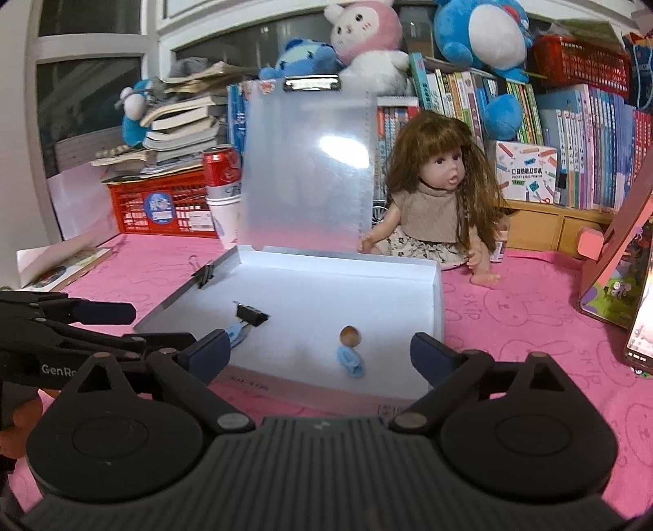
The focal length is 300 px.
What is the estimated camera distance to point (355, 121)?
46.7 cm

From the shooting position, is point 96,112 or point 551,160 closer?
point 551,160

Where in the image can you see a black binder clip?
(252, 314)

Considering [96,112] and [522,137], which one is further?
[96,112]

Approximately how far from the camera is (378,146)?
0.47 metres

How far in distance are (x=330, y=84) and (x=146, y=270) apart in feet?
1.51

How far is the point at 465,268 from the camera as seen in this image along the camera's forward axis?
0.43 m

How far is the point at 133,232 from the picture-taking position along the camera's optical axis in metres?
0.69

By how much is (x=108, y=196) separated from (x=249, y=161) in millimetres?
473

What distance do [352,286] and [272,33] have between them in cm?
69.6

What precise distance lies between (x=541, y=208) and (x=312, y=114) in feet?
1.40

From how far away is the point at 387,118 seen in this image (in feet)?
1.54

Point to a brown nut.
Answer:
(349,336)

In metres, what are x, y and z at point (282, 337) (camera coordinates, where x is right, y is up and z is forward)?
(-0.043, -0.082, 0.316)

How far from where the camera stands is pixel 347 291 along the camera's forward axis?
387 millimetres

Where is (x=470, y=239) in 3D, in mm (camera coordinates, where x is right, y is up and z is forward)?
(206, 29, 390)

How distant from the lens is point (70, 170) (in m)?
0.53

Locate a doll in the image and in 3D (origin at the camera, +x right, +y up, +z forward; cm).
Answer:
[440,195], at (16.7, 9.1, 40.4)

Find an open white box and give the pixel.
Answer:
[436,293]

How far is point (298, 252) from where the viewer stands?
1.450 feet

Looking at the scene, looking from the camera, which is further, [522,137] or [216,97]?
[216,97]
